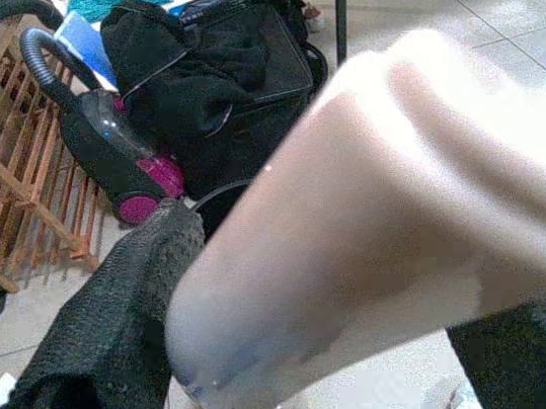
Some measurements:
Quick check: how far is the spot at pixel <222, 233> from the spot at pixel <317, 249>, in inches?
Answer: 0.6 inches
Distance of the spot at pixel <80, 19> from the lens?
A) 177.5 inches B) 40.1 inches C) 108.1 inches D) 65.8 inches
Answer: B) 40.1 inches
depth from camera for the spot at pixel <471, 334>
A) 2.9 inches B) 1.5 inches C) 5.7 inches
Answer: A) 2.9 inches
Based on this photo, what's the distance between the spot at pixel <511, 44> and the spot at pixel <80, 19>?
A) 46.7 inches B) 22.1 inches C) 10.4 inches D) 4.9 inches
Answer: A) 46.7 inches
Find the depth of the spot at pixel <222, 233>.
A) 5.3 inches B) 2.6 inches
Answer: B) 2.6 inches
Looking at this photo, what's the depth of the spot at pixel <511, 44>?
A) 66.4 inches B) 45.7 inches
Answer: B) 45.7 inches
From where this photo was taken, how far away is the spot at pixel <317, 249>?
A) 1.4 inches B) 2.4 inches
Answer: B) 2.4 inches
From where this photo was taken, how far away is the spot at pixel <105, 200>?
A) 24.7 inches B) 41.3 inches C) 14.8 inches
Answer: B) 41.3 inches
